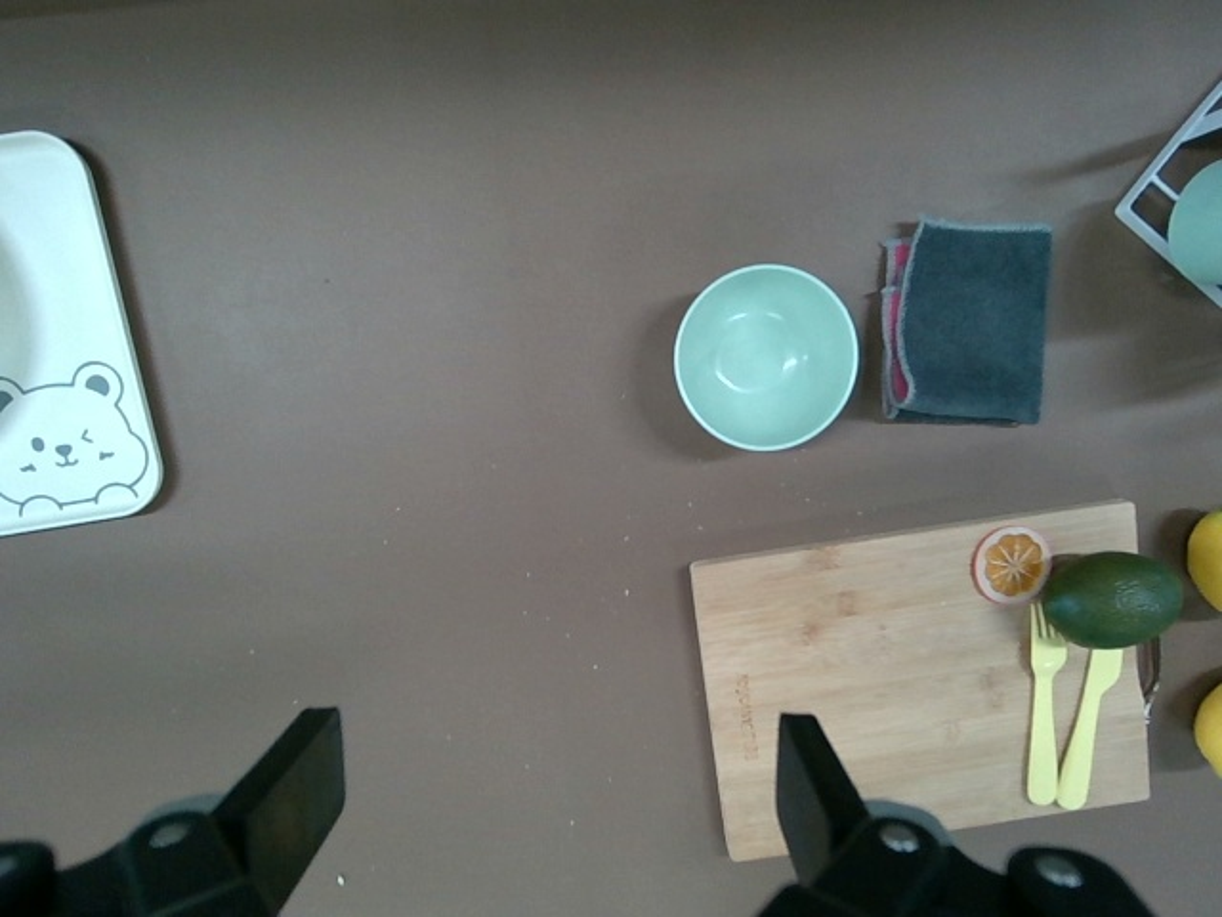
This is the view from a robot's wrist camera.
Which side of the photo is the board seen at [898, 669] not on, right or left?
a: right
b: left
b
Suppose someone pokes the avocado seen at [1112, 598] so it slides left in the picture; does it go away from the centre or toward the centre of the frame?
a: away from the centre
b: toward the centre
b
